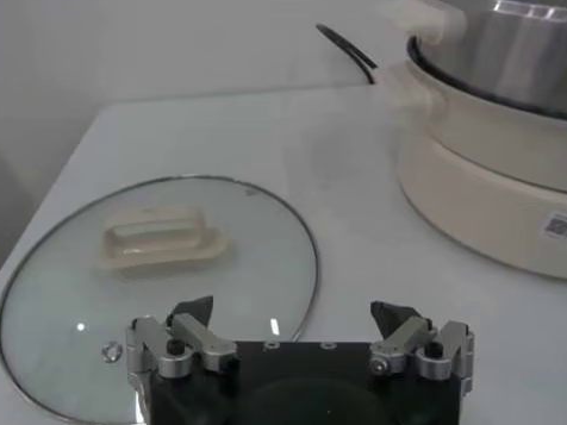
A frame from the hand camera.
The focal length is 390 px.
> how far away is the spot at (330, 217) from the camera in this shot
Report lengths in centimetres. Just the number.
41.9
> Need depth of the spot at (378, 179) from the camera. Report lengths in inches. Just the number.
18.5
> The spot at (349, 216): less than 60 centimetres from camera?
yes
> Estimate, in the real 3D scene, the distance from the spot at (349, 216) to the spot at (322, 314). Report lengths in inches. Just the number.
5.1
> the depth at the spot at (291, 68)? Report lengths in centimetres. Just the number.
64.2
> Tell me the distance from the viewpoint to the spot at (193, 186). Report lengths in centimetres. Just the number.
45.2
